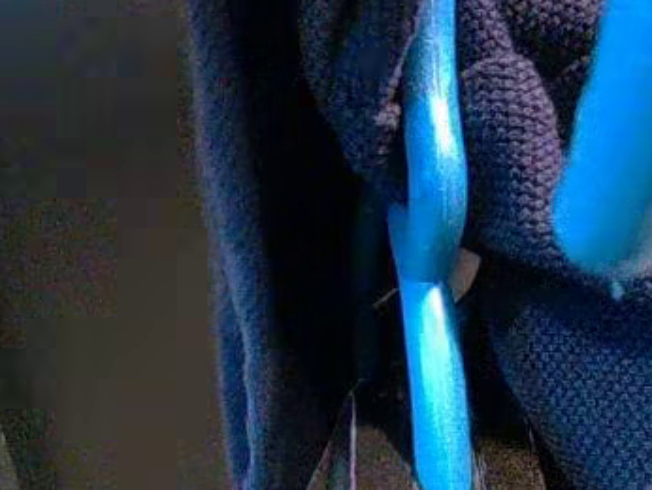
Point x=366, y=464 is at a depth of 77 mm.
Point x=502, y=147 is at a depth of 82 mm.
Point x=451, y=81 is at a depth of 82 mm.
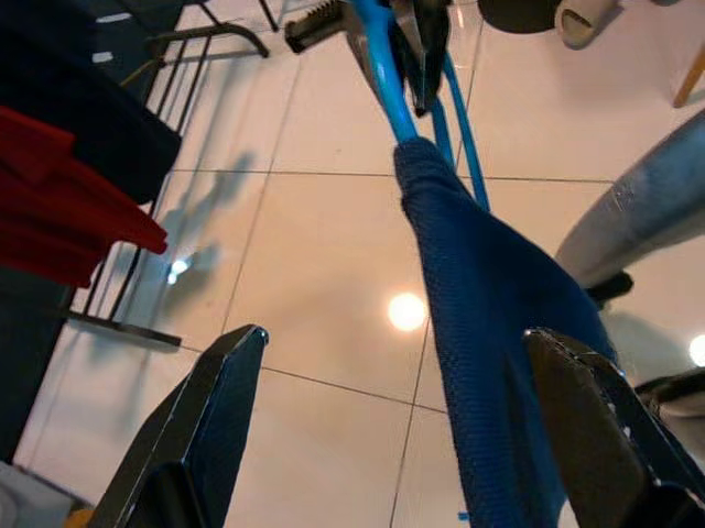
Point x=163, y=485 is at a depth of 67 mm.
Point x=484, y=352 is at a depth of 113 mm.
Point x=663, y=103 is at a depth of 906 mm.
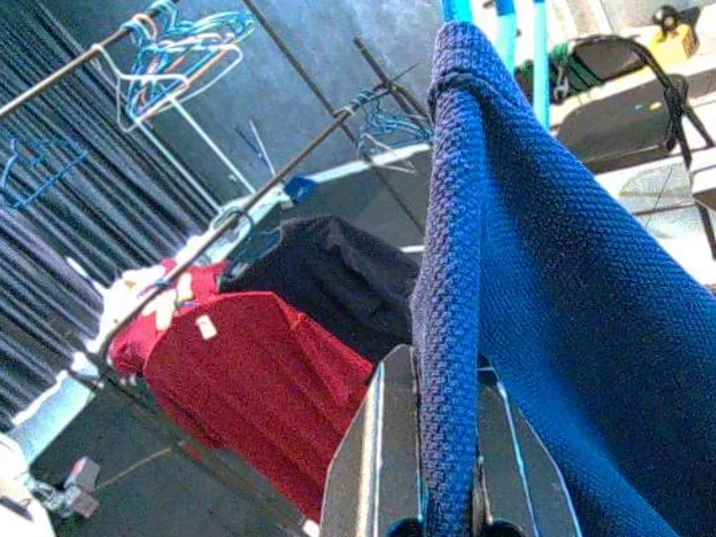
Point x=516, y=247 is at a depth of 100 mm.
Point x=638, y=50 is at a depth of 1022 mm.
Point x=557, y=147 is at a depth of 93 mm.
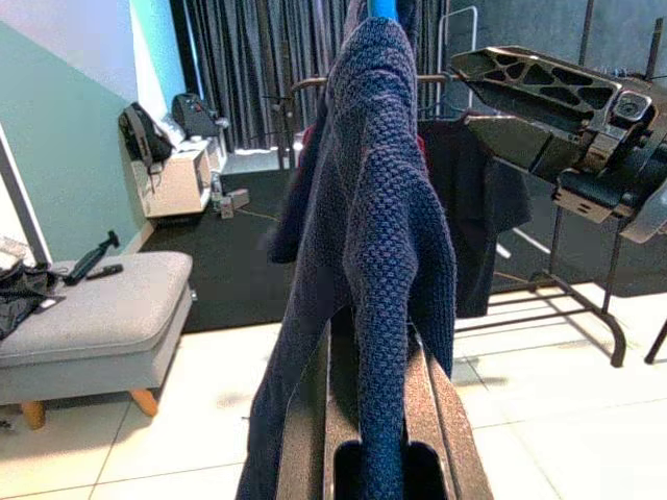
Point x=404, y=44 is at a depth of 93 mm.
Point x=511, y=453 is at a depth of 1070 mm.
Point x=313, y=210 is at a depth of 117 mm.
